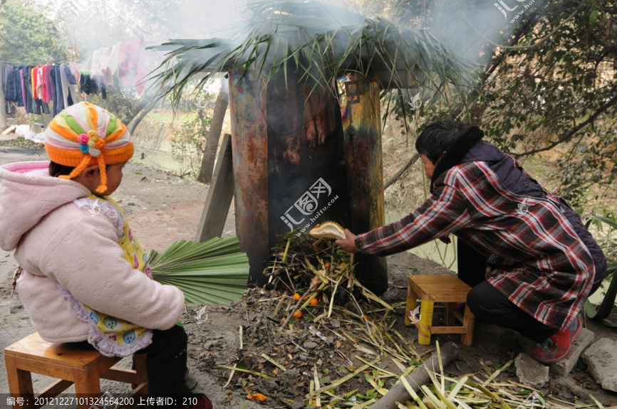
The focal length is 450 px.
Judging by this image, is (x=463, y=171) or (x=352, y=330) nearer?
(x=463, y=171)

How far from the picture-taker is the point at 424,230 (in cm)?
260

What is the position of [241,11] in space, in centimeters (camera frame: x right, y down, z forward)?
(-45, -131, 309)

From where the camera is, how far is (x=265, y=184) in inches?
126

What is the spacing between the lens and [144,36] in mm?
9627

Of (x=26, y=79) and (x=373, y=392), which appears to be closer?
(x=373, y=392)

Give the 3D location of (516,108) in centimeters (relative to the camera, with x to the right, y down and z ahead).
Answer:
(226, -104, 493)

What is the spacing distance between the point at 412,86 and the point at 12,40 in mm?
19143

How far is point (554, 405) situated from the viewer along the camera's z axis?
2.39 metres

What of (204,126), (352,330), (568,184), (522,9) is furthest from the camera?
(204,126)

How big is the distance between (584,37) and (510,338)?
3.18 meters

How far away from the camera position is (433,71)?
10.2ft

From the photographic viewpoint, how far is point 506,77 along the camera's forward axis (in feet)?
16.9

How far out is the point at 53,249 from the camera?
1613mm

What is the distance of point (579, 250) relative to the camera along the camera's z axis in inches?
96.0

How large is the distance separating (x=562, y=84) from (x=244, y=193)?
3.63 metres

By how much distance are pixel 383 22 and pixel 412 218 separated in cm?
135

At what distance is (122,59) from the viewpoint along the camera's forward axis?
862cm

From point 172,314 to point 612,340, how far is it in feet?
9.01

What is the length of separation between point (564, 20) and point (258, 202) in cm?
336

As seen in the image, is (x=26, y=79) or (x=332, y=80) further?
(x=26, y=79)

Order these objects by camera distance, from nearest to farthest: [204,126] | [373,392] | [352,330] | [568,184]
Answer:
1. [373,392]
2. [352,330]
3. [568,184]
4. [204,126]

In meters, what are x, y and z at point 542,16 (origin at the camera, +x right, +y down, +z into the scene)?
(2.31, -1.85, 4.49)
